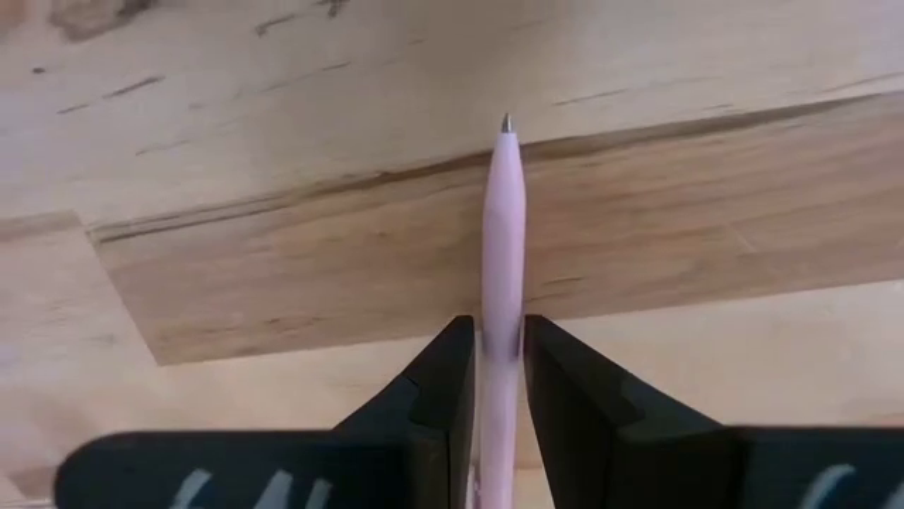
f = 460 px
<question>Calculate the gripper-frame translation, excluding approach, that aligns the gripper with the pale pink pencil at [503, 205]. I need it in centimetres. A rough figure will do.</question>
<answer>Left: 0 centimetres; up: 3 centimetres.</answer>
